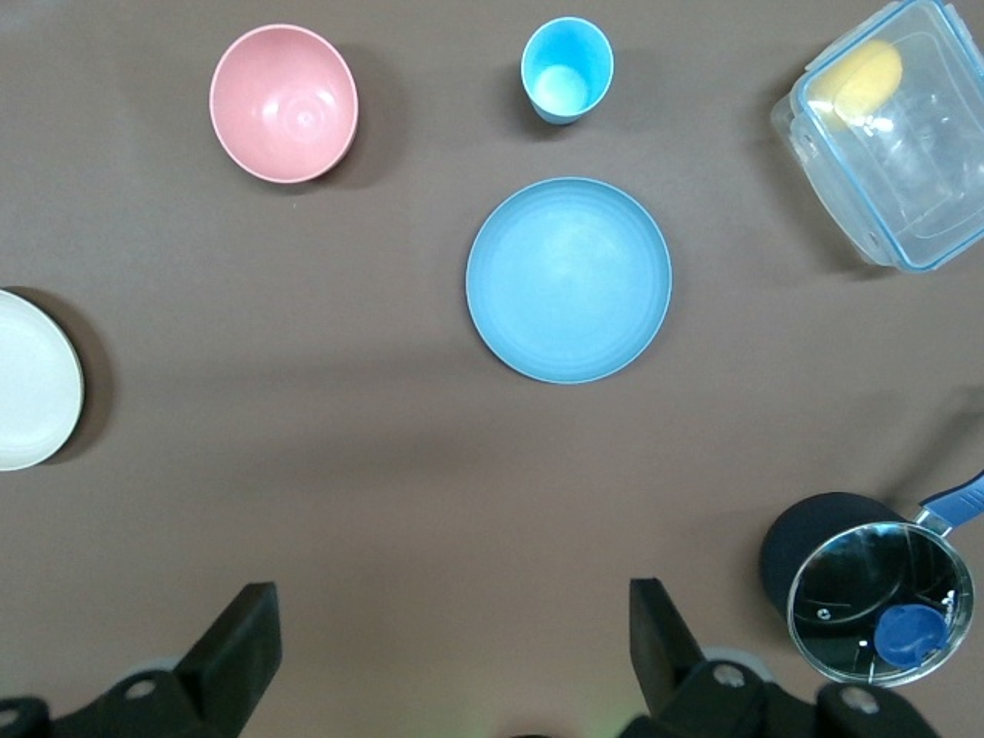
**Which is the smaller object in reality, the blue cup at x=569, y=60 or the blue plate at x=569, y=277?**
The blue cup.

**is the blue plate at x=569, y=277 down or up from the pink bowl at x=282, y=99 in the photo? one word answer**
Down.

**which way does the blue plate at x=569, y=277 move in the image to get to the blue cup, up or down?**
Up.

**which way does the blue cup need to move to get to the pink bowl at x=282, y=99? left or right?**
Left.

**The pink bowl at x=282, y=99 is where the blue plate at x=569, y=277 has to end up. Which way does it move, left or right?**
Left.

